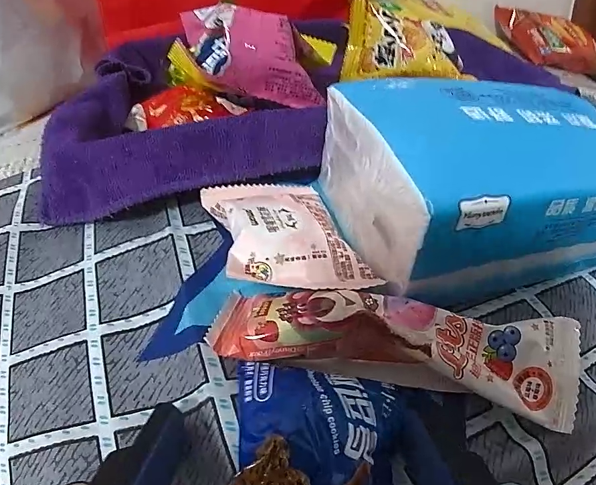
Point 532,465 is at a depth of 10.0 cm.
From the camera, point 55,232 is more distant than point 135,356 by 4.7 cm.
A straight line from point 532,465 to point 55,232 would be 22.2 cm long.
Measured in 3D, the distance from point 352,9 to point 2,395 is 28.2 cm.
As for point 352,9 and point 95,55, the farther away is point 95,55.
distance from point 95,55 to point 334,237 is roughly 32.6 cm
